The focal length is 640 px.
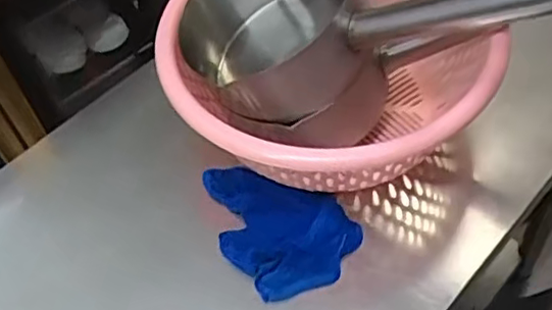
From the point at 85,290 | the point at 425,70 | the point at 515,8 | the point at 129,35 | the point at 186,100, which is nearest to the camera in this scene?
the point at 515,8

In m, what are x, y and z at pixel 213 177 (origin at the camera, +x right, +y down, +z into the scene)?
(-0.071, 0.026, 0.735)

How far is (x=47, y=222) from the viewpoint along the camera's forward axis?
730 millimetres

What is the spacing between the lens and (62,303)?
2.218ft

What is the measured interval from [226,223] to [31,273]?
8.46 inches

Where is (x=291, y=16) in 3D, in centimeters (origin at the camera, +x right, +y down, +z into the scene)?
(1.8, -15.8, 72.3)

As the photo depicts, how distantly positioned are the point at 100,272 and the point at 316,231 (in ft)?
0.776

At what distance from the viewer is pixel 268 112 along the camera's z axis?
0.651m

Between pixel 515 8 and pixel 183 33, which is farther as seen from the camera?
pixel 183 33

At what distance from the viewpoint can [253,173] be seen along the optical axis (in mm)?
716

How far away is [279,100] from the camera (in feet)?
2.207

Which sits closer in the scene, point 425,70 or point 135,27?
point 425,70

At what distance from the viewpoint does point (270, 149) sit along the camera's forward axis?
58.7 cm

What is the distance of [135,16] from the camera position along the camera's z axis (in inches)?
67.66

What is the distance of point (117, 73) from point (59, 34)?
17.2 centimetres

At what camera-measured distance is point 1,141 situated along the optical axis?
1.398 metres

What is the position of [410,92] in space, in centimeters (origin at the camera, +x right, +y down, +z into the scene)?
(16.9, -7.9, 79.6)

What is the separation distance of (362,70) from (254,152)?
0.144m

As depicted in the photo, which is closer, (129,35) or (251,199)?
(251,199)

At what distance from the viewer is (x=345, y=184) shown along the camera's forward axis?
668mm

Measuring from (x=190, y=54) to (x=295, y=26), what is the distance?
0.130 metres

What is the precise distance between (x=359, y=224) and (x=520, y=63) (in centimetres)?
28.8

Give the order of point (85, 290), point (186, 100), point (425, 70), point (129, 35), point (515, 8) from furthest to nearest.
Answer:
point (129, 35) > point (425, 70) > point (85, 290) > point (186, 100) > point (515, 8)
